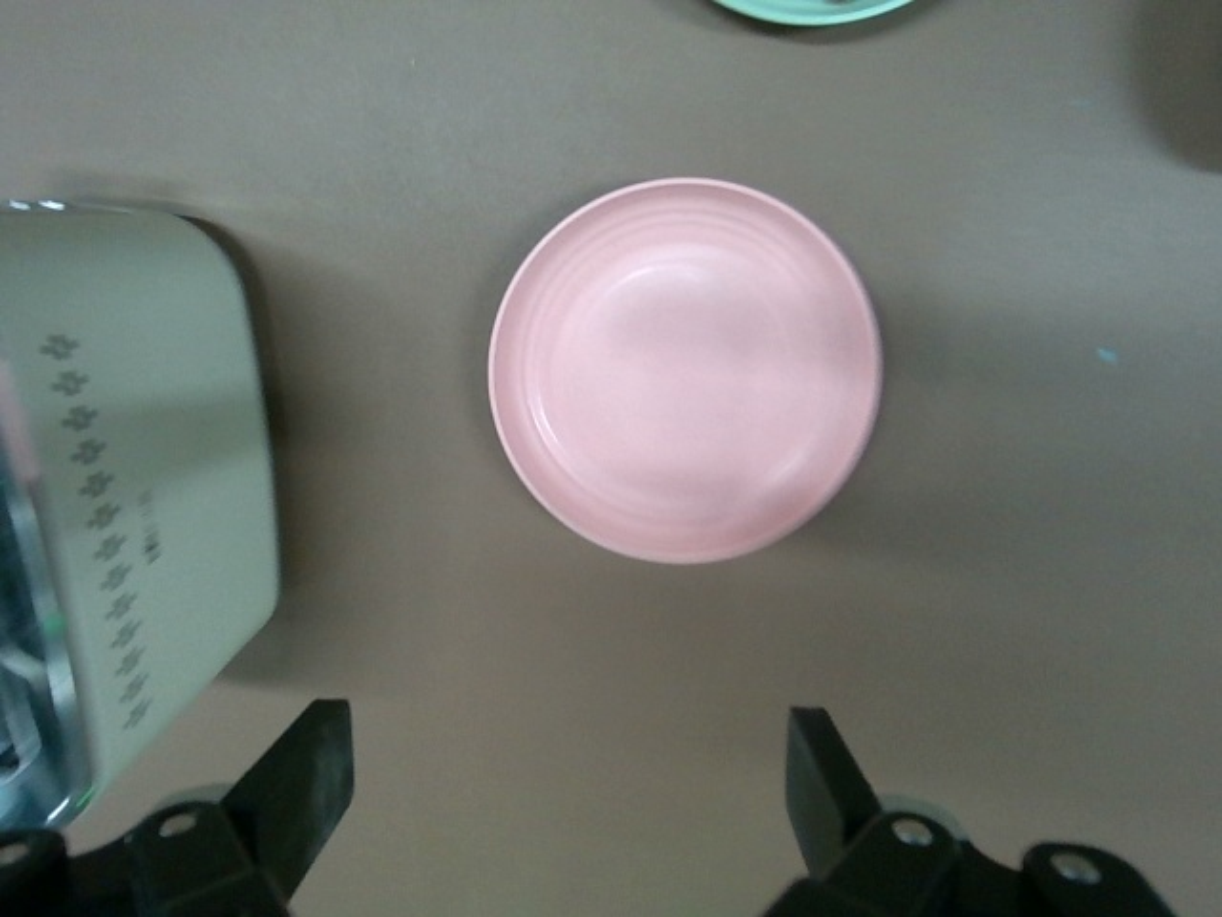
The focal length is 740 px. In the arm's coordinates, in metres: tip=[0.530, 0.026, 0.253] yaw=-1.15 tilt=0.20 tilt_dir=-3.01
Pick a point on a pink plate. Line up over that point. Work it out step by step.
Pink plate: pixel (684, 362)
Where the gripper would land: (624, 449)
Error right in the picture ≈ 0.032 m
Error up in the picture ≈ 0.048 m
Picture right, in the arm's axes = (cos(yaw), sin(yaw)) = (cos(-1.15), sin(-1.15)) = (0.408, -0.913)
Picture up, in the arm's axes = (-sin(yaw), cos(yaw)) = (0.913, 0.408)
Move = error right * picture right + error up * picture up = 0.032 * (0.408, -0.913) + 0.048 * (0.913, 0.408) = (0.057, -0.010) m
New position = tip + move = (0.530, 0.026) + (0.057, -0.010) = (0.587, 0.016) m
Length of the move = sqrt(0.057^2 + (-0.010)^2) = 0.058 m
Lined up already (within 0.02 m)? 0.058 >= 0.02, so no
